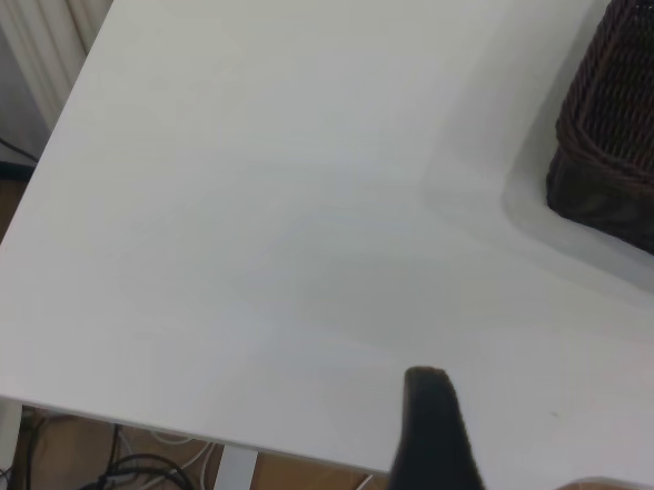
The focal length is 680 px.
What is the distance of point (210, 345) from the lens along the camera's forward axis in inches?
19.05

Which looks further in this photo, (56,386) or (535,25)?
(535,25)

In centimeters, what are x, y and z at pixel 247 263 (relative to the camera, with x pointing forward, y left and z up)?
(51.4, 6.0, -1.4)

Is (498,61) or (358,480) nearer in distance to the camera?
(498,61)

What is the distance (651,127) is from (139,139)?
0.419m

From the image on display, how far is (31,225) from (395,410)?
0.308 metres

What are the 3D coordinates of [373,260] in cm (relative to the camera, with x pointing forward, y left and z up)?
(51.8, -3.5, -1.2)

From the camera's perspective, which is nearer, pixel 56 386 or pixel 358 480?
pixel 56 386

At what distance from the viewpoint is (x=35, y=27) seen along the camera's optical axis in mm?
874

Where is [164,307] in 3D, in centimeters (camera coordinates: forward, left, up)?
(49.7, 11.9, -4.6)

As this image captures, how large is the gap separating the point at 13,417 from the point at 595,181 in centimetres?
146.6

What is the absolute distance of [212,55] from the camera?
60.7 cm

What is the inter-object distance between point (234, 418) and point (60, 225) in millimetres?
205

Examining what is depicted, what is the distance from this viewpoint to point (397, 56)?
2.006ft

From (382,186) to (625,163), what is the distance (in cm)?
18.1

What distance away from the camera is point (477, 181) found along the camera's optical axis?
552 mm

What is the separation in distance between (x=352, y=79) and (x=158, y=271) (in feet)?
0.781

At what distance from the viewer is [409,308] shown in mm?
500

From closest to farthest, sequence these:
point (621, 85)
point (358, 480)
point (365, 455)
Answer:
point (365, 455) < point (621, 85) < point (358, 480)

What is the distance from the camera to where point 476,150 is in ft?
1.857

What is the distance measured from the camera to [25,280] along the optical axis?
50.4 centimetres

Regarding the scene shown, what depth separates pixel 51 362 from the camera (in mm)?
476

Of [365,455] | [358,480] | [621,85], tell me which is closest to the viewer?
[365,455]
